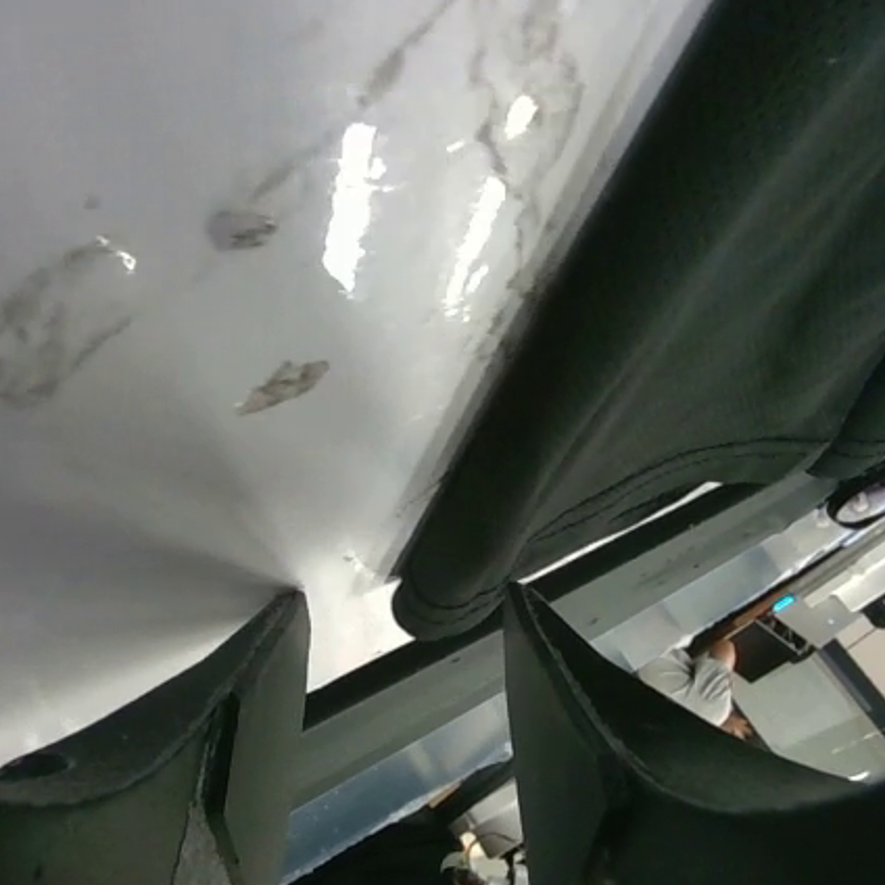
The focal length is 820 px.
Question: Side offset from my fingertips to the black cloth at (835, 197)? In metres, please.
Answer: 0.066 metres right

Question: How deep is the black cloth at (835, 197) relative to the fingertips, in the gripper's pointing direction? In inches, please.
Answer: 1.3 inches

